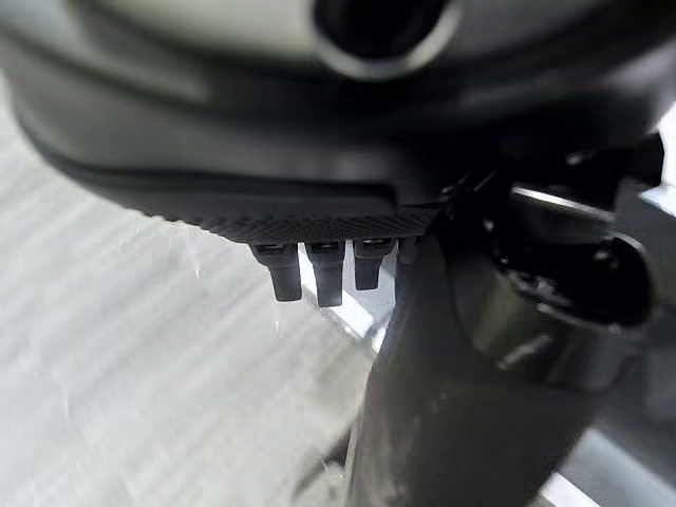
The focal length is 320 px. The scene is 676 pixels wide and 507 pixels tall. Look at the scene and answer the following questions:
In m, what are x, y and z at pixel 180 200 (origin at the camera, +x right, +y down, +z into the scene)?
(-0.034, -0.013, 0.062)

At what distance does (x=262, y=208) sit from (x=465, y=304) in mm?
44

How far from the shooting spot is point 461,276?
58 mm

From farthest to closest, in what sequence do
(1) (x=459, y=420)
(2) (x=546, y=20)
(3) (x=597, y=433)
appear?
(3) (x=597, y=433), (1) (x=459, y=420), (2) (x=546, y=20)

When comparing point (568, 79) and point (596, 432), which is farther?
point (596, 432)

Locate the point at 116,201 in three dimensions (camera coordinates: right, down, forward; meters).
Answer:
(-0.047, -0.013, 0.064)

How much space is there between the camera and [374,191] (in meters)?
0.060

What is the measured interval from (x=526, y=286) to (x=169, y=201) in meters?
0.067

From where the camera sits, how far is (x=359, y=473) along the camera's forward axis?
0.337 ft

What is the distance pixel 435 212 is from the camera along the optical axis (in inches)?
2.75

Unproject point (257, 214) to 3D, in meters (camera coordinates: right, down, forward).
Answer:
(-0.021, -0.011, 0.069)

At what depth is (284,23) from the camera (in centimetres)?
4.1

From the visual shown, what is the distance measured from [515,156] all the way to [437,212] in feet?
0.061

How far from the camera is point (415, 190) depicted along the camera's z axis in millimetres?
61

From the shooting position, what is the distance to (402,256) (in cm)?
12.0

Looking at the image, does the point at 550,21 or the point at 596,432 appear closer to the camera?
the point at 550,21

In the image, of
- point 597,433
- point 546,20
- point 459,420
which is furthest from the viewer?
point 597,433

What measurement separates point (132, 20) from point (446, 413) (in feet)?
0.269

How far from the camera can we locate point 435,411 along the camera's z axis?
0.068 m

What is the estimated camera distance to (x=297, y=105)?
0.157 ft

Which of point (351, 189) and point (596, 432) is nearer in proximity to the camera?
point (351, 189)

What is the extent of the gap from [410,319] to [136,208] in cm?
6.1
